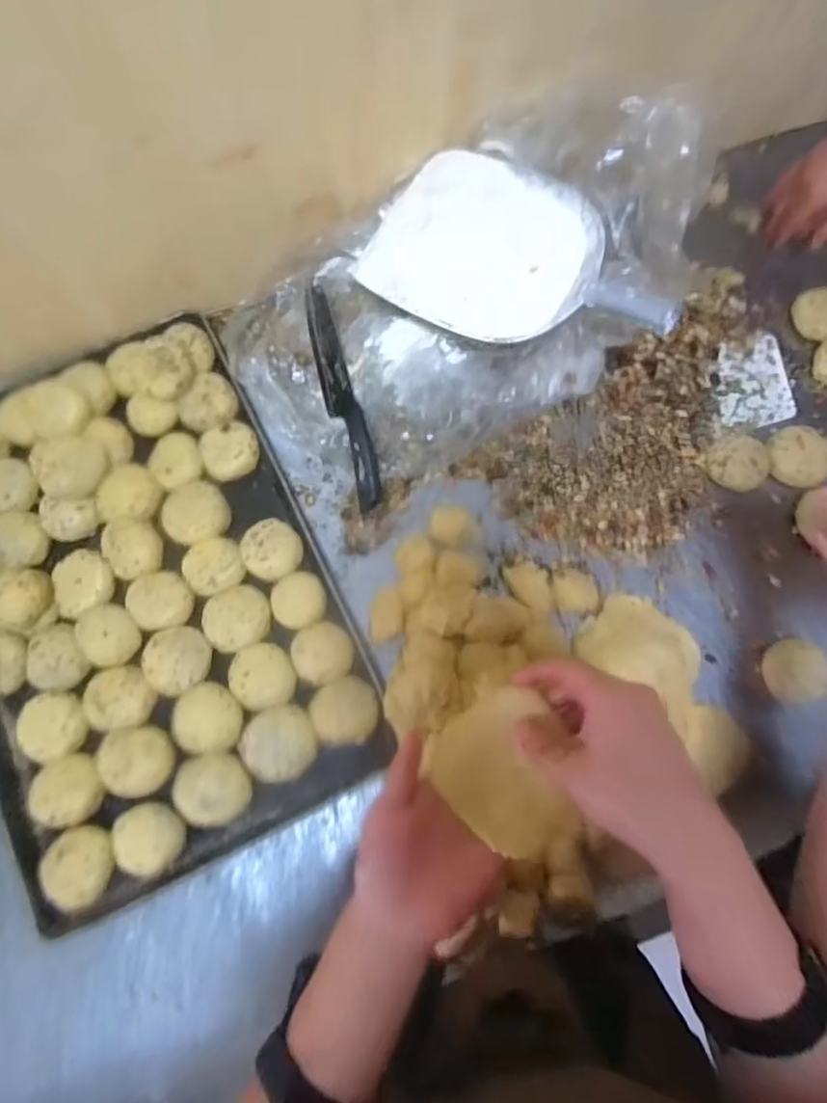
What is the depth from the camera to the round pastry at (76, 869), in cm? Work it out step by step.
Edge pixels: (76, 827), (76, 914)
True span parallel to the image plane ≈ 8.5 cm
Apparent span = 914 − 827 = 87 px
Focal length ≈ 610 px
Depth = focal length × true span ÷ apparent span = 610 × 8.5 ÷ 87 = 59.6 cm
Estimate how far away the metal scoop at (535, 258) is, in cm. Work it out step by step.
Edge pixels: (386, 208), (673, 326)
True span parallel to the image plane ≈ 29.9 cm
Apparent span = √((673 − 386)² + (326 − 208)²) = 310 px
Depth = focal length × true span ÷ apparent span = 610 × 29.9 ÷ 310 = 58.8 cm
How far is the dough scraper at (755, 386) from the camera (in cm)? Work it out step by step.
Edge pixels: (759, 332), (759, 429)
True span parallel to the image plane ≈ 11.5 cm
Apparent span = 429 − 332 = 97 px
Depth = focal length × true span ÷ apparent span = 610 × 11.5 ÷ 97 = 72.3 cm
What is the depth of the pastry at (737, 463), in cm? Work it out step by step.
Edge pixels: (705, 463), (770, 463)
True span parallel to the image plane ≈ 7.3 cm
Apparent span = 770 − 705 = 65 px
Depth = focal length × true span ÷ apparent span = 610 × 7.3 ÷ 65 = 68.5 cm
